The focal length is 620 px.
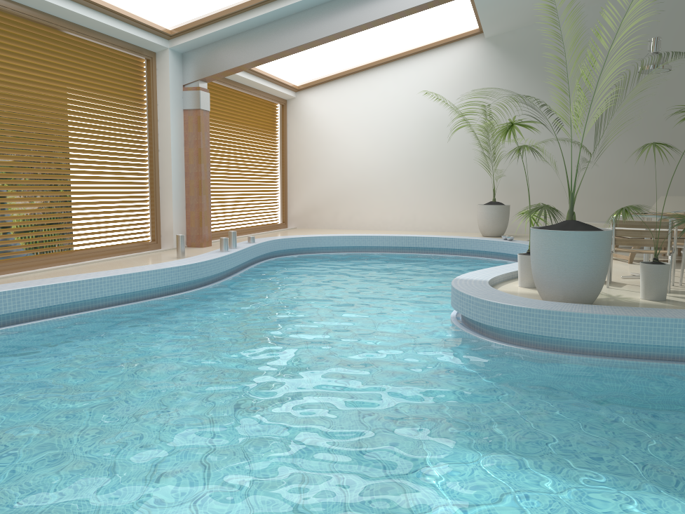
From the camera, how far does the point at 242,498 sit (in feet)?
8.21

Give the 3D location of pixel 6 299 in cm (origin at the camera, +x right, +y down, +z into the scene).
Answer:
(-292, 37, 543)

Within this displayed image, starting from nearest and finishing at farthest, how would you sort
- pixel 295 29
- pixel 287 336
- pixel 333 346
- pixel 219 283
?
pixel 333 346 → pixel 287 336 → pixel 219 283 → pixel 295 29

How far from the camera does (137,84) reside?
9.45m

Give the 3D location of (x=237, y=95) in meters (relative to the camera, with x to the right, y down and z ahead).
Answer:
(-2.15, -3.30, 12.74)

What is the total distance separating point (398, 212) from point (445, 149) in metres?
1.75

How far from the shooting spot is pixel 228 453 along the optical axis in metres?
2.92

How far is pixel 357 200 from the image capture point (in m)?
14.3

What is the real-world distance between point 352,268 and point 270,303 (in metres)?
3.07

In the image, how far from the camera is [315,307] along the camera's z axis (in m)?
6.45

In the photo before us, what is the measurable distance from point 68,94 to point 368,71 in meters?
7.49

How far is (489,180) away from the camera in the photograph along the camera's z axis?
13.4 metres

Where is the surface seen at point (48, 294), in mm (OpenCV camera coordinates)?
(-2713, 350, 5767)

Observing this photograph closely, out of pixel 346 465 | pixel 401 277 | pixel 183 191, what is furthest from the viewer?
pixel 183 191

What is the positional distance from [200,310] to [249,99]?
26.5 ft

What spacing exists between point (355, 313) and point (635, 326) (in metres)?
2.62

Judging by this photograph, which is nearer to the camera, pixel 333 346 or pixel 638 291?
pixel 333 346

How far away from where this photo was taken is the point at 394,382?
13.1 ft

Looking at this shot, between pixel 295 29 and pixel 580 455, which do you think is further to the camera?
pixel 295 29

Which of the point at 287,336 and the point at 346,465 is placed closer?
the point at 346,465

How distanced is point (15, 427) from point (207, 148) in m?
7.33

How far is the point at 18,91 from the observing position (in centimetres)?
731

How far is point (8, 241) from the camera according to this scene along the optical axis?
723 centimetres
